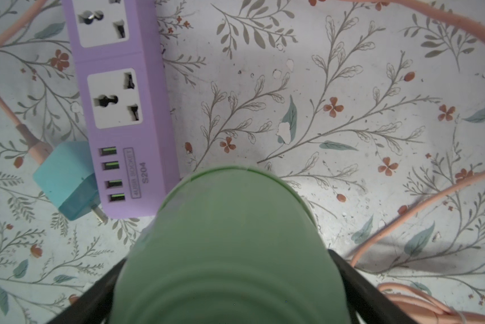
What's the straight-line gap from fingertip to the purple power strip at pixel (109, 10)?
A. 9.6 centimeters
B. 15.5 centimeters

B

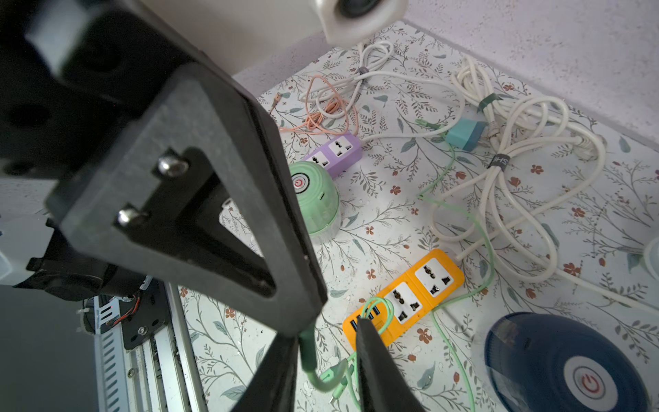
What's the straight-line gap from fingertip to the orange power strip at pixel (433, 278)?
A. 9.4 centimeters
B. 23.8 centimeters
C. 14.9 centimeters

B

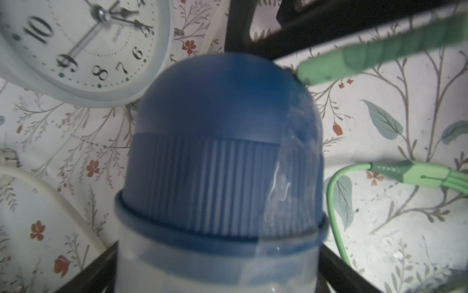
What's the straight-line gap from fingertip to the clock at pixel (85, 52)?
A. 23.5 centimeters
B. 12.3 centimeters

B

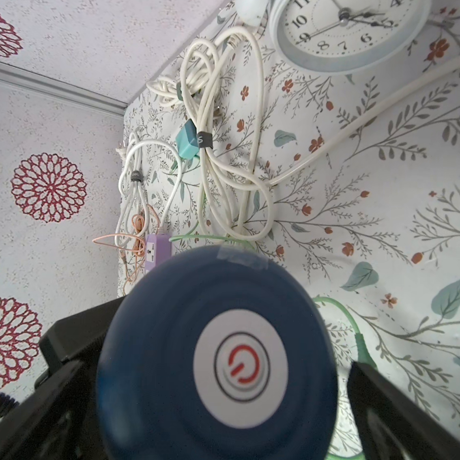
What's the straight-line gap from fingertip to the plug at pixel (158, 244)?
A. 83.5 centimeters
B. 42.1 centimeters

B

